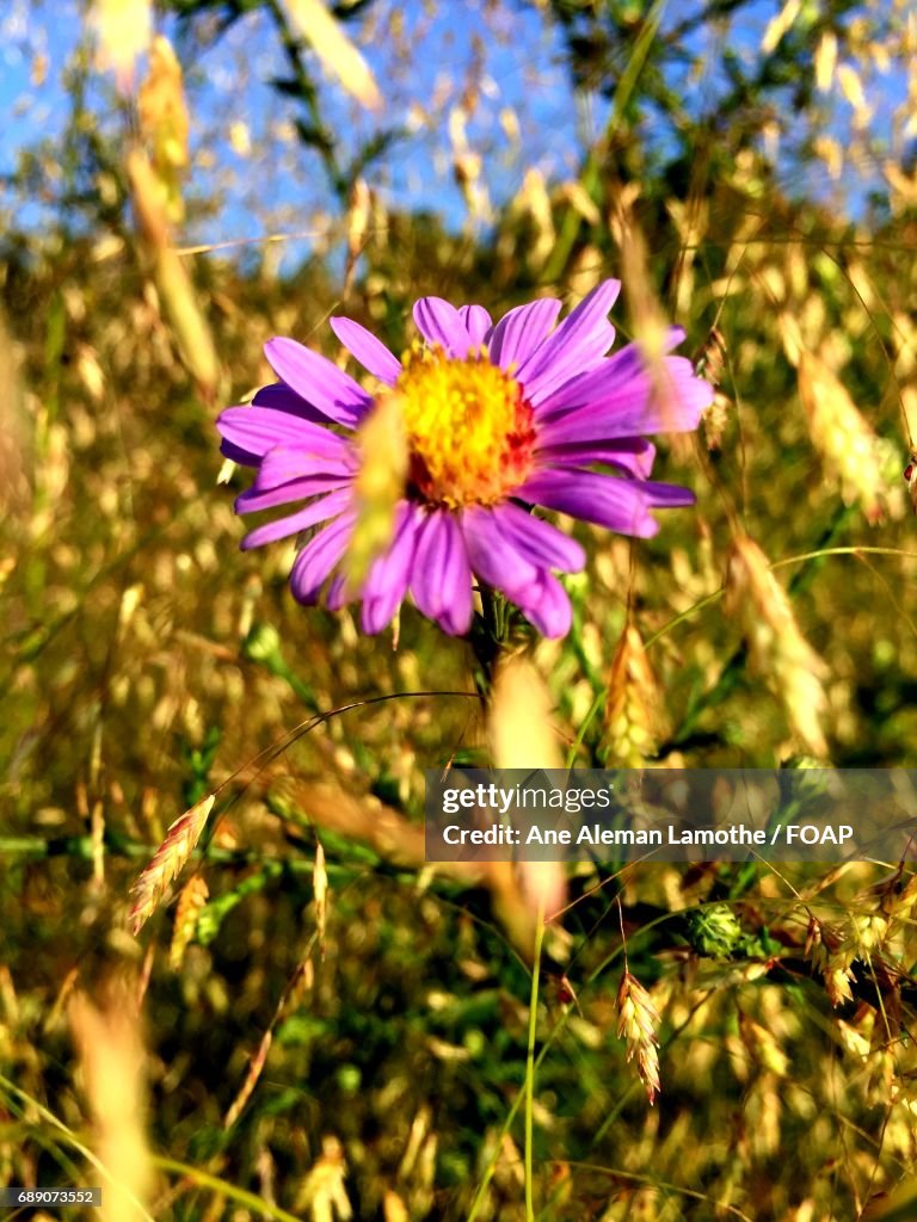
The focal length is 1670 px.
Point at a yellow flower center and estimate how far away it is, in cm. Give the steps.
Position in the image: (463, 427)
Endpoints: (434, 349), (492, 504)
Size in pixels = √((492 − 434)² + (504 − 349)²) = 165 px
Actual size ≈ 1.3 cm
Depth = focal length × actual size ÷ size in pixels = 1670 × 1.3 ÷ 165 = 13.2 cm
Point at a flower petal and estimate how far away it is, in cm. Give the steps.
Position in the image: (633, 408)
Endpoints: (539, 434), (712, 387)
Size in pixels = √((712 − 539)² + (434 − 387)²) = 179 px
Actual size ≈ 1.4 cm
Depth = focal length × actual size ÷ size in pixels = 1670 × 1.4 ÷ 179 = 13.1 cm
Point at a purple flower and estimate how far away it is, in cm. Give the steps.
Position in the image: (467, 452)
Endpoints: (240, 497), (709, 401)
Size in pixels = √((709 − 240)² + (497 − 401)²) = 479 px
Actual size ≈ 3.8 cm
Depth = focal length × actual size ÷ size in pixels = 1670 × 3.8 ÷ 479 = 13.2 cm
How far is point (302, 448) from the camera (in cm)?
13.1
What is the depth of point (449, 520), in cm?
12.9
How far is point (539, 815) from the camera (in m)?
0.145
